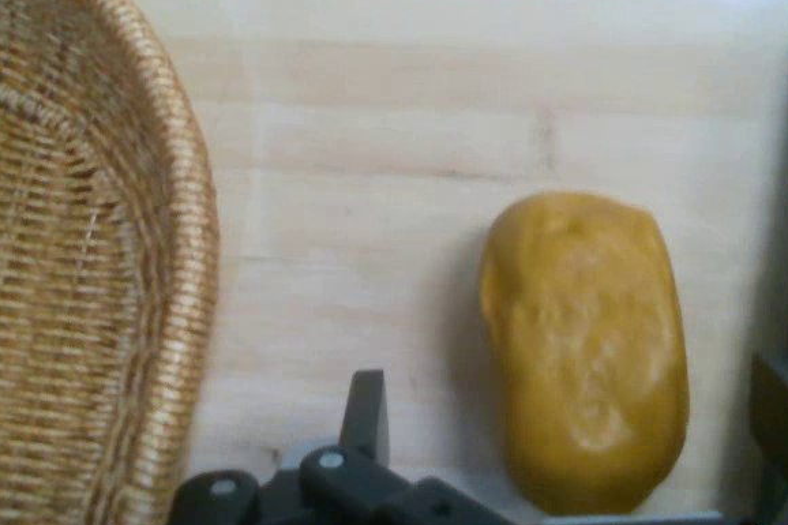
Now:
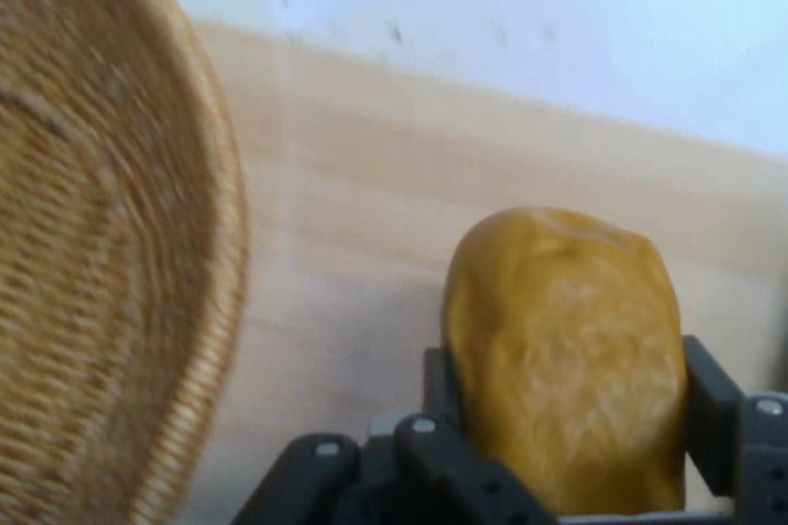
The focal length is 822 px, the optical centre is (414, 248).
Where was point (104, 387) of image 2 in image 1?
[117, 346]
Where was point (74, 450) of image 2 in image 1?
[100, 410]
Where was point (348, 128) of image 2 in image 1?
[308, 56]
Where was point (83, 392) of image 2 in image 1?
[98, 353]
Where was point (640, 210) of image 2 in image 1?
[614, 78]
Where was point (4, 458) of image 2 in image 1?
[37, 429]
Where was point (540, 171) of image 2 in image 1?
[506, 59]
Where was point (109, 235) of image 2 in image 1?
[95, 201]
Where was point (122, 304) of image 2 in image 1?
[120, 265]
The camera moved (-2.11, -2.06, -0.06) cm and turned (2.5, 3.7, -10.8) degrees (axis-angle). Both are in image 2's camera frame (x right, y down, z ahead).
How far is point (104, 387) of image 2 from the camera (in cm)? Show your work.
In image 1: (117, 346)
Lens distortion: small
With the camera's turn undone = (117, 346) rotated by (-2.5, -3.7, 10.8) degrees = (37, 321)
Disparity in x = 37 - 104 = -67 px
Pixels from centre = 37 - 414 = -377 px
Depth = (focal length * move right - pixels from centre * move ahead) / disparity = (822 * (-2.11) - (-377) * (-0.06)) / (-67) = (-1734.42 - 22.62) / (-67) = -1757.04 / (-67) = 26.2 cm
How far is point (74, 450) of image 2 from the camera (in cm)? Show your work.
In image 1: (100, 410)
Lens distortion: small
With the camera's turn undone = (100, 410) rotated by (-2.5, -3.7, 10.8) degrees = (5, 383)
Disparity in x = 5 - 74 = -69 px
Pixels from centre = 5 - 414 = -409 px
Depth = (focal length * move right - pixels from centre * move ahead) / disparity = (822 * (-2.11) - (-409) * (-0.06)) / (-69) = (-1734.42 - 24.54) / (-69) = -1758.96 / (-69) = 25.5 cm
